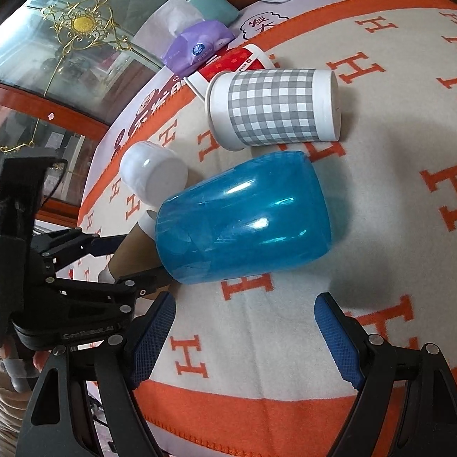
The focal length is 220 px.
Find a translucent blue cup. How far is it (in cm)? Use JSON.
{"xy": [259, 217], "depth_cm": 10.8}
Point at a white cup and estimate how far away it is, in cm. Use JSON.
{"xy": [273, 106], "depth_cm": 11.7}
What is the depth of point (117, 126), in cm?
53.8
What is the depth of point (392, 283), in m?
0.109
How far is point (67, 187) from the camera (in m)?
0.989
